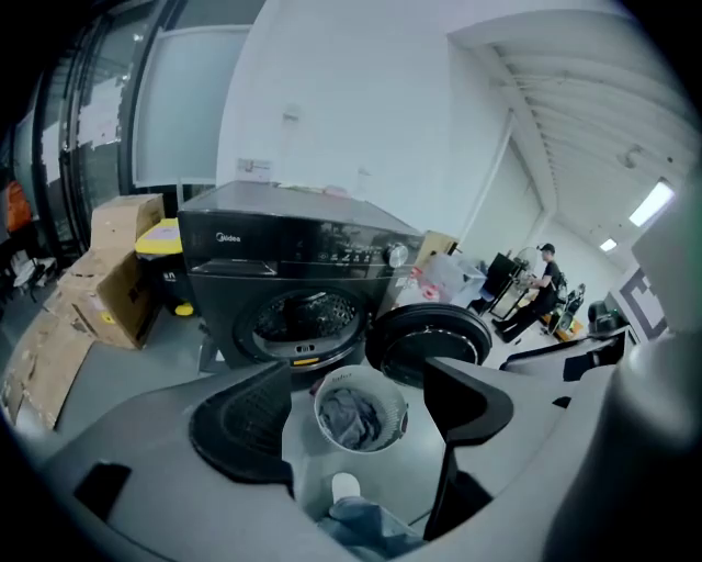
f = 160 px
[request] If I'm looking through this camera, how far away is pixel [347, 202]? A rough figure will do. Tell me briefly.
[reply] About 560 mm.
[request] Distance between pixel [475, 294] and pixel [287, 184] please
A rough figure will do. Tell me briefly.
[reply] Just about 2058 mm.
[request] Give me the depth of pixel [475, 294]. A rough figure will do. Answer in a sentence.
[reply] I'd estimate 1682 mm.
